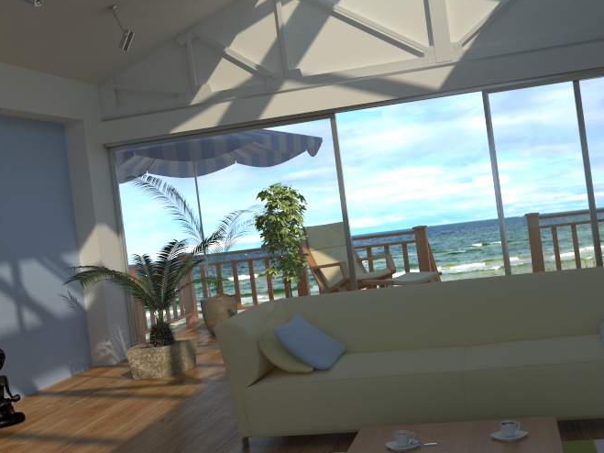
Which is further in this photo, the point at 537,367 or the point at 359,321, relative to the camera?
the point at 359,321

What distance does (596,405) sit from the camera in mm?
3656

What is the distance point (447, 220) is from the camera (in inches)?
527

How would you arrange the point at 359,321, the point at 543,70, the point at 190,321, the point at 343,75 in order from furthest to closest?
the point at 190,321 → the point at 343,75 → the point at 543,70 → the point at 359,321

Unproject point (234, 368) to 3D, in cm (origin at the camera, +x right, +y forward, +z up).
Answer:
(-34, 411, -71)

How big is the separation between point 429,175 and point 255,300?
22.0ft

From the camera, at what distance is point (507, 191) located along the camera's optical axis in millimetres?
6754

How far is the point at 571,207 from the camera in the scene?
664 centimetres

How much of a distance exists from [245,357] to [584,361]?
161cm

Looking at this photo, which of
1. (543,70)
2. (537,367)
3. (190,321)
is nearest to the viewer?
(537,367)

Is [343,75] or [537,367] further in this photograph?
[343,75]

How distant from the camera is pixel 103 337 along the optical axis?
730cm

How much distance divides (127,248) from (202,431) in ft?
11.1

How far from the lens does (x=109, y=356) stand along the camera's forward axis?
7295 millimetres

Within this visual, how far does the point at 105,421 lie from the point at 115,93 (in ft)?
11.5

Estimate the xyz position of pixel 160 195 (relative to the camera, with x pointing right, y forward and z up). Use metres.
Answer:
(-1.31, 7.56, 0.29)

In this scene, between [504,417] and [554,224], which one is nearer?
[504,417]

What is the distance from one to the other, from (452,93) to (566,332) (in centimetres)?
301

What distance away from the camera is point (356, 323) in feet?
15.0

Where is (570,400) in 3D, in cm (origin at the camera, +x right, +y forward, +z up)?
(120, 368, -78)

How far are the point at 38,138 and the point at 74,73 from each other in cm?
65

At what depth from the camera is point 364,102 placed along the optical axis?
693cm

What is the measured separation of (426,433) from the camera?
329cm
